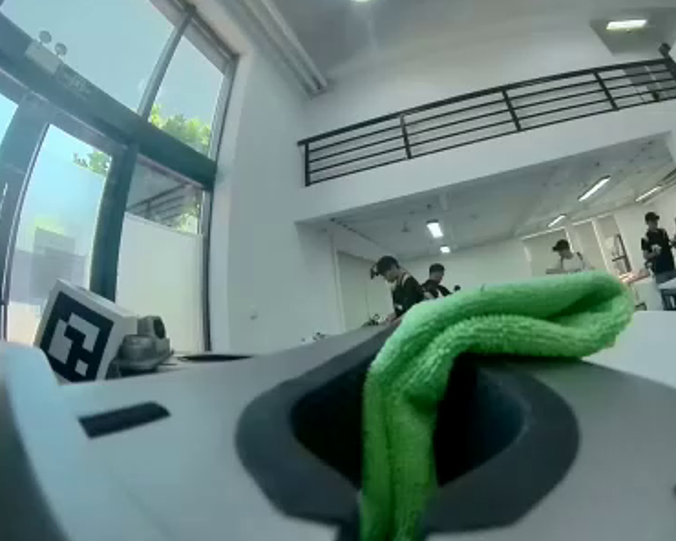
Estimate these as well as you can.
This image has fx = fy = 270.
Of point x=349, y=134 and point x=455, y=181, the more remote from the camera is point x=349, y=134.
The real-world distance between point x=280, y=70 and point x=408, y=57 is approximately 2.0 m.
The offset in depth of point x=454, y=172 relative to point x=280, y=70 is -0.7 m.
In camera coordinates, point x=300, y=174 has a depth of 3.8 m.
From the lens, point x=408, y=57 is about 3.3 m away.
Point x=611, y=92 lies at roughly 1.9 m from the camera.
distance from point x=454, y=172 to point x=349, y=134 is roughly 1.6 m
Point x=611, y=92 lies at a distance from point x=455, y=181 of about 2.7 m.
